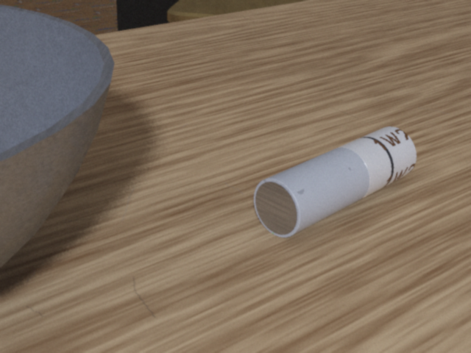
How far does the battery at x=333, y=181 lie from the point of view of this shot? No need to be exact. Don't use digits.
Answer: Twenty-four centimetres
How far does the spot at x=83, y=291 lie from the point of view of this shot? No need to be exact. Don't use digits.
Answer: Twenty-one centimetres
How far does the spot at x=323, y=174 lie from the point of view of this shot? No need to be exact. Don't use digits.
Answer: Twenty-four centimetres
